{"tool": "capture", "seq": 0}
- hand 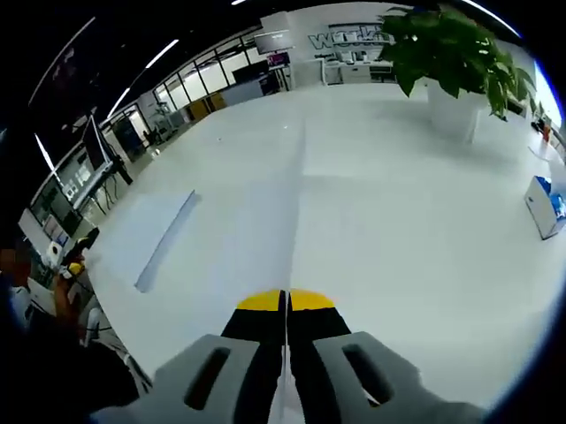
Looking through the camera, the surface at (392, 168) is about 25.4 centimeters away.
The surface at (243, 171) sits 36.0 centimeters from the camera.
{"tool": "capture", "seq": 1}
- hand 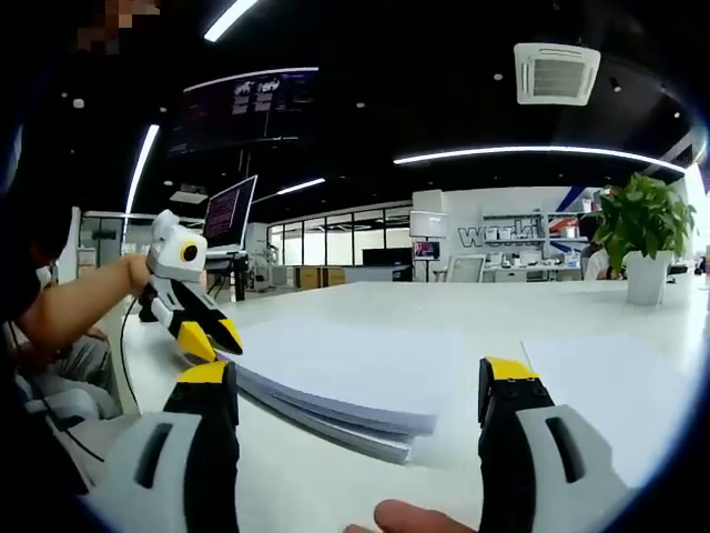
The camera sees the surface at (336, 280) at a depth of 572.8 centimeters.
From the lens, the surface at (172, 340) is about 27.6 centimeters away.
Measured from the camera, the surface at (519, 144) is 265.4 centimeters away.
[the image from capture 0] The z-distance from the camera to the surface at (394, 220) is 19.2 centimeters.
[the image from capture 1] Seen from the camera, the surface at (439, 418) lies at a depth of 13.9 centimeters.
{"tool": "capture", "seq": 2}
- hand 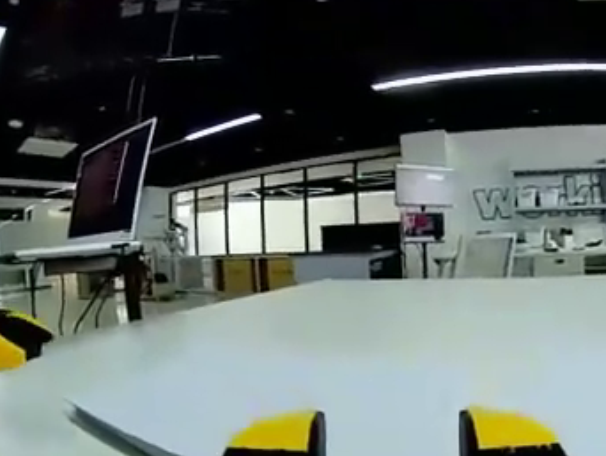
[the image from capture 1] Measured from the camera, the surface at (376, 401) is 15.1 centimeters away.
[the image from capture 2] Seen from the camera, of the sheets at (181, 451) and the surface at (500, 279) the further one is the surface at (500, 279).
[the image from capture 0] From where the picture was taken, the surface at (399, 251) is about 16.5 centimeters away.
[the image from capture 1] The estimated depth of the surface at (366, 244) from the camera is 592.7 centimeters.
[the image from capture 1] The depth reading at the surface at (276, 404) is 15.2 centimeters.
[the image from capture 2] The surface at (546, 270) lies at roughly 226.5 centimeters from the camera.
